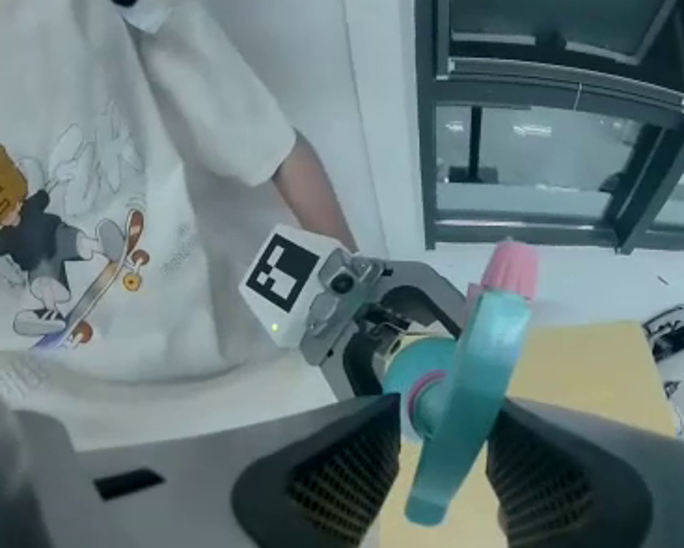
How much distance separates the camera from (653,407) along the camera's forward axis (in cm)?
31.0

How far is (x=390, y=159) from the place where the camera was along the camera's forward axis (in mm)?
630

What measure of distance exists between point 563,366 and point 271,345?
549 millimetres

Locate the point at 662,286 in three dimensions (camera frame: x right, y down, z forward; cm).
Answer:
(135.1, 7.6, 69.7)

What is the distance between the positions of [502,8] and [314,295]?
3.597 ft

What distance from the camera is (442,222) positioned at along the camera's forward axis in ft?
3.804

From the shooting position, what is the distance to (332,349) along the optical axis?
0.774 feet

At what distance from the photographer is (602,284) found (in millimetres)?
821

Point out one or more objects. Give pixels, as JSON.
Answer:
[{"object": "shirt", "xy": [47, 230]}]

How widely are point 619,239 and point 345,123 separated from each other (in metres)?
1.251

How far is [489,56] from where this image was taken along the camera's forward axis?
1.923 ft

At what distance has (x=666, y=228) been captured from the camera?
77.3cm

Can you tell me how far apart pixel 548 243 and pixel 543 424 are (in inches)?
50.98

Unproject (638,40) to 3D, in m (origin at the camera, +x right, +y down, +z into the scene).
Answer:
(0.974, -0.884, 0.437)

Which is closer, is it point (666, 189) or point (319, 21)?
point (319, 21)

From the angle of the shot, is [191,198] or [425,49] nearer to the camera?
[191,198]

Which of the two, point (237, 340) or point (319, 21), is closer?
point (237, 340)

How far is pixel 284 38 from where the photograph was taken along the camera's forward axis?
1.529 ft
